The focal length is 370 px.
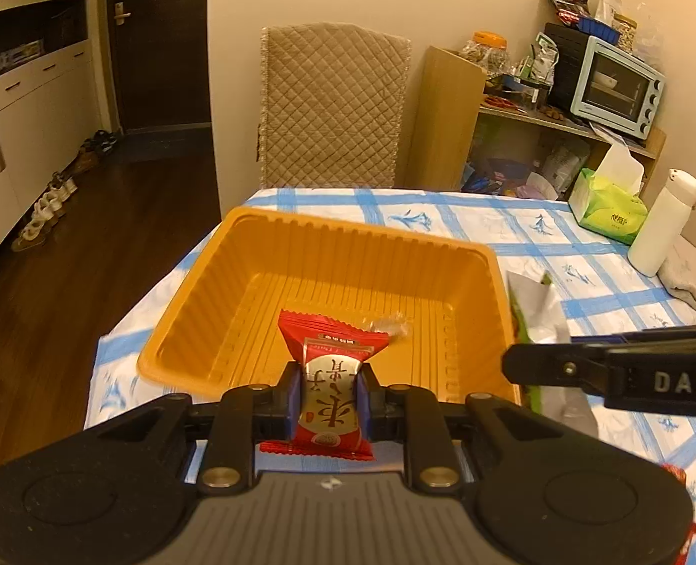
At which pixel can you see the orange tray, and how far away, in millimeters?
(319,283), 390 millimeters

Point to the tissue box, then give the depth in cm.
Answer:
(608, 209), 51.8 cm

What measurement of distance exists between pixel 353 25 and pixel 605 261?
87.2 centimetres

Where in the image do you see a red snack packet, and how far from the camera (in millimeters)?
[330,388], 141 millimeters

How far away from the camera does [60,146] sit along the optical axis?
1.74 m

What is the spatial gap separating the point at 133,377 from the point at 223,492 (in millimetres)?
285

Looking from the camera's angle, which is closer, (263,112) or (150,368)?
(150,368)

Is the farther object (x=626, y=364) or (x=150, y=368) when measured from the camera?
(x=150, y=368)

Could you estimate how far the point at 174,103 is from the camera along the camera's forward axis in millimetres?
2428

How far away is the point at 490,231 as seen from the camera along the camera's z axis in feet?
1.66

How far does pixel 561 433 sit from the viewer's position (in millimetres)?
70

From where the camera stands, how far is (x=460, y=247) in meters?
0.36

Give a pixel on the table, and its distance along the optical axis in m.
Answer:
(530, 224), 0.540 m

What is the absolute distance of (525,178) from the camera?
1.20 m

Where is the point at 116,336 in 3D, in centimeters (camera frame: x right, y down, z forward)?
(-22.9, 5.5, 31.6)

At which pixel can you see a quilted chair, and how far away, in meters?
(334, 109), 1.006 meters

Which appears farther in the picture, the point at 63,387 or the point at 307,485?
the point at 63,387

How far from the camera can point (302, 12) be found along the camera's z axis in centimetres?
94.9

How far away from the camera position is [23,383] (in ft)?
3.07

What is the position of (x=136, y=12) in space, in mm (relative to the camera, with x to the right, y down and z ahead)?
(-1535, -2005, 1868)

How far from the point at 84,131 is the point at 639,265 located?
3.02 meters

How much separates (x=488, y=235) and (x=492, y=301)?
0.699 feet
